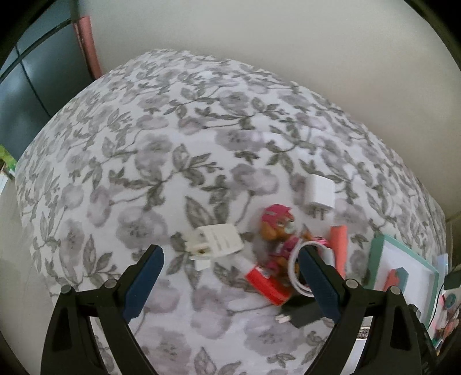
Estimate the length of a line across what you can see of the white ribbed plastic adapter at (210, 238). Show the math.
Real size ≈ 3.1 cm
Edge pixels: (204, 225), (219, 258)
Apparent size = √((219 − 204)² + (258 − 225)²) = 36 px
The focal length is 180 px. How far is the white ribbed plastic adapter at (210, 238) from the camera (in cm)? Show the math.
Depth = focal length × real size / apparent size = 180 × 3.1 / 36 = 15.5 cm
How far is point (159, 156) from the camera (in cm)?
24.2
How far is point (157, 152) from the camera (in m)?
0.244
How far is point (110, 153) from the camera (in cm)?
24.2
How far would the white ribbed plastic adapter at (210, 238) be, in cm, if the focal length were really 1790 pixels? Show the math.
Depth = focal length × real size / apparent size = 1790 × 3.1 / 36 = 154.1 cm
